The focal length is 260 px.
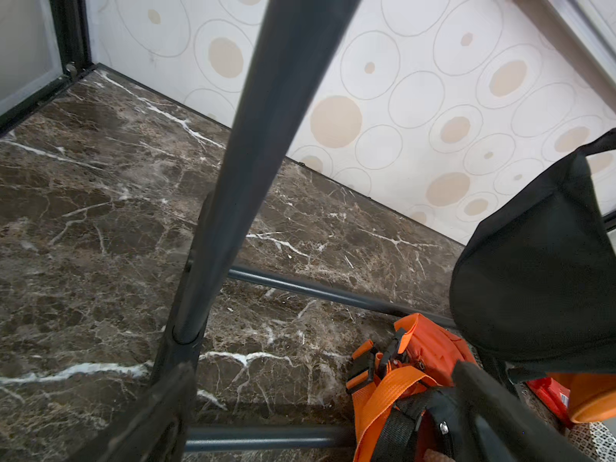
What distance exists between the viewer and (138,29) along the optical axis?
1.413ft

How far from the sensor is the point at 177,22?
420 millimetres

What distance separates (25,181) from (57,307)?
14.6cm

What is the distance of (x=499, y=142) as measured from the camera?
53.3 cm

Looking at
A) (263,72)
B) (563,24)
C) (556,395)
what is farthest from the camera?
(556,395)

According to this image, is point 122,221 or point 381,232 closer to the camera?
point 122,221

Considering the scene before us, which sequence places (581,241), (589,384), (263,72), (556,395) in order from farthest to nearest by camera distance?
(556,395) > (589,384) > (581,241) > (263,72)

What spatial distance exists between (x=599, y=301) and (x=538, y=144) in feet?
1.51

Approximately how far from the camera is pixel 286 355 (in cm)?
32.7

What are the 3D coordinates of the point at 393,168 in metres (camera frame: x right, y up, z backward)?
(0.205, 0.138, -0.601)

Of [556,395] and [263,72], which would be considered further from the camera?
[556,395]

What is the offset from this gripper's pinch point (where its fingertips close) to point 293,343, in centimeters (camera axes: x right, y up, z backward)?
(-2.4, -8.7, -24.3)

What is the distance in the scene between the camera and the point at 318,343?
0.35 meters

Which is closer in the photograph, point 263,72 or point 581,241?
point 263,72

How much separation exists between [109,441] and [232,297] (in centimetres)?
27.7

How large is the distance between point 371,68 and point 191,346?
47.6 centimetres

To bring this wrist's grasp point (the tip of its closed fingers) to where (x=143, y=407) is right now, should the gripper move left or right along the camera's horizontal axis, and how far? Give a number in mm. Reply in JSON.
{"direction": "left", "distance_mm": 52}

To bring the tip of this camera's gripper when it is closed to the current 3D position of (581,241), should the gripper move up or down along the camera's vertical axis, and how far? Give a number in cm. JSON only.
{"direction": "up", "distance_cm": 4.0}

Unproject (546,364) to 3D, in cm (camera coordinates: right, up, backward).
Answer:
(23.3, -12.2, -23.8)

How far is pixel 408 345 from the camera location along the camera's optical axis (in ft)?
1.11

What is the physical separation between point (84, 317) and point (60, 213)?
0.384 feet

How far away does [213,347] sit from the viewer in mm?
296

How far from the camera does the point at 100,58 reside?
18.24 inches

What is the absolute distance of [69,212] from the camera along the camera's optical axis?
0.995 feet

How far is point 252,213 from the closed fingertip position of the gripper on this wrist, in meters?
0.07

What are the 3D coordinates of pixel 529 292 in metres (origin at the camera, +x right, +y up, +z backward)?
(0.233, -0.060, -0.256)

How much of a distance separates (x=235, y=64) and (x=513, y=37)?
0.46m
